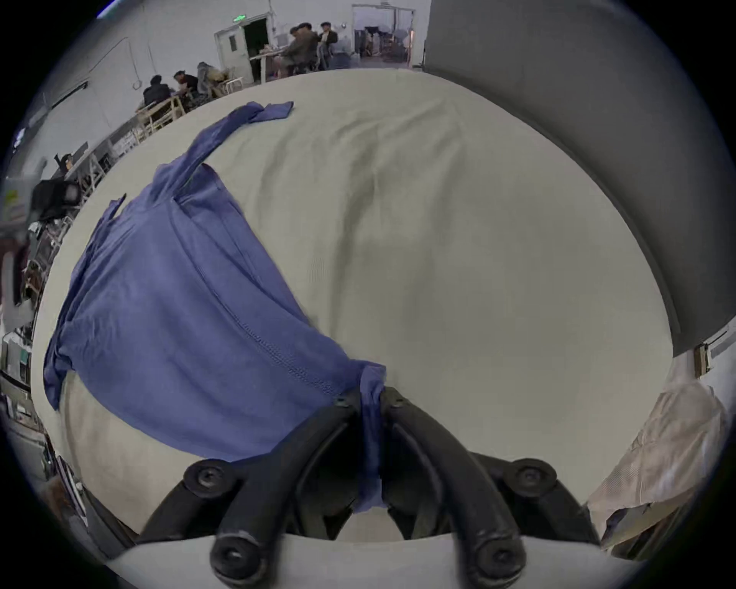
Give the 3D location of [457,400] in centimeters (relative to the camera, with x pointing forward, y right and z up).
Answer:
(11.3, 5.3, -6.3)

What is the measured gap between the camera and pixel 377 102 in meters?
0.32

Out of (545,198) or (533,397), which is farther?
(545,198)

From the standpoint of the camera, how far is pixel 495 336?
125 mm

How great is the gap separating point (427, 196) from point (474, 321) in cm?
11.8

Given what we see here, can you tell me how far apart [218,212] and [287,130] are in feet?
0.54

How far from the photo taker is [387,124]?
0.26 m

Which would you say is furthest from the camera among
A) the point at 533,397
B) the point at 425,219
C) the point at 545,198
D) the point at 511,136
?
the point at 511,136

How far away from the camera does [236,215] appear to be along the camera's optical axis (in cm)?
22.0

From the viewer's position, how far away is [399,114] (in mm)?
288

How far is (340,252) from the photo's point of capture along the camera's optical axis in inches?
5.87

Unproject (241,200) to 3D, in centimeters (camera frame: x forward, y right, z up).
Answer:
(19.5, -13.6, 10.1)

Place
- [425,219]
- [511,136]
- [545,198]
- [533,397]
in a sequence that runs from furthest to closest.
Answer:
[511,136], [545,198], [425,219], [533,397]

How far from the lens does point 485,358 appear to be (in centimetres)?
12.1

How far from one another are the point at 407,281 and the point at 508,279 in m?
0.08

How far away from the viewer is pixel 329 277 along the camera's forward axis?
143 millimetres

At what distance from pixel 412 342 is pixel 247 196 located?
0.21m

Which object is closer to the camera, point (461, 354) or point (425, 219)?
point (461, 354)

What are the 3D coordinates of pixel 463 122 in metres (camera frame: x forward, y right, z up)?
(0.295, 0.176, 0.319)

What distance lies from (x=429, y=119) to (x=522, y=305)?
0.34m

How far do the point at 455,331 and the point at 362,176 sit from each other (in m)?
0.16

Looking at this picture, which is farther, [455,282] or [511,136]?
[511,136]

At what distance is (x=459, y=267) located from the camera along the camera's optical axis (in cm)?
14.7
